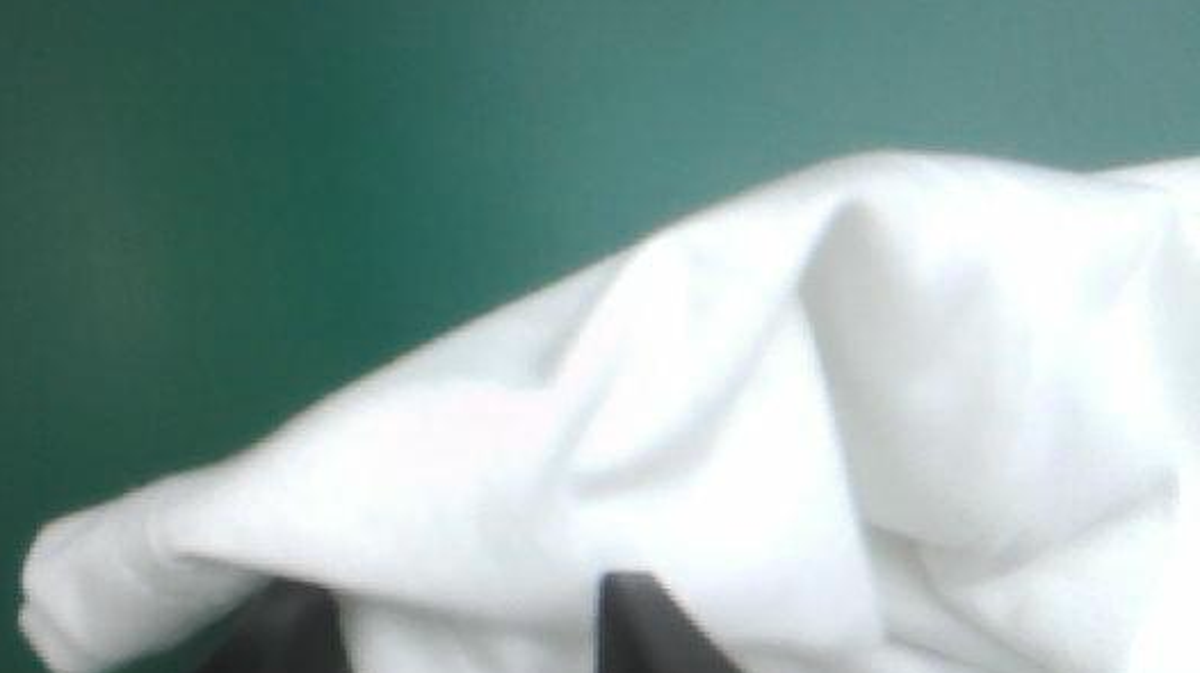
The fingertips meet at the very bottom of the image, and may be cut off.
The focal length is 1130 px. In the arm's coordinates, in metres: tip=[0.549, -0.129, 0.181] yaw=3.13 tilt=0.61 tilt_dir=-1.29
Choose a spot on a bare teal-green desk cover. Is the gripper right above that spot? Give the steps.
Bare teal-green desk cover: at (122, 156)
Spot straight below the gripper: (573, 631)
Gap right in the picture ≈ -0.095 m
Gap up in the picture ≈ 0.105 m
Picture right, in the arm's axes = (cos(yaw), sin(yaw)) = (cos(3.13), sin(3.13)) = (-1.000, 0.012)
Picture up, in the arm's axes = (-sin(yaw), cos(yaw)) = (-0.012, -1.000)
Move = gap right × picture right + gap up × picture up = -0.095 × (-1.000, 0.012) + 0.105 × (-0.012, -1.000) = (0.094, -0.106) m
Target = tip + move = (0.549, -0.129) + (0.094, -0.106) = (0.643, -0.235) m
Length of the move = √(0.094² + (-0.106)²) = 0.142 m
Lined up (within 0.02 m)? 0.142 ≥ 0.02, so no
